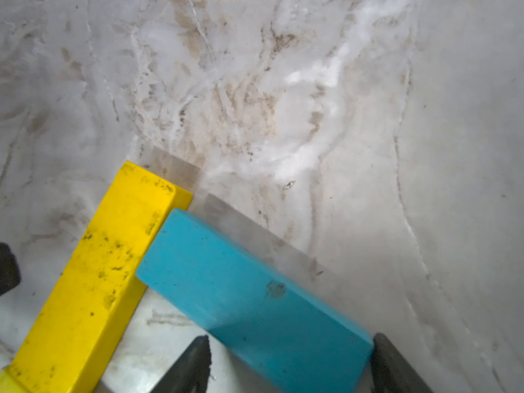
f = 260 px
Project the fingertip-to-blue plank located at 246,293 vector onto the approach axis: how long is it (millimeters)?

8 mm

Which way is the blue plank located at 246,293 from the fingertips, left or right, and how far (millimeters)?

left by 17 mm

Find how much the blue plank located at 246,293 is above or below the end effector axis, per the wrist camera. I need it in millimeters.

up by 19 mm

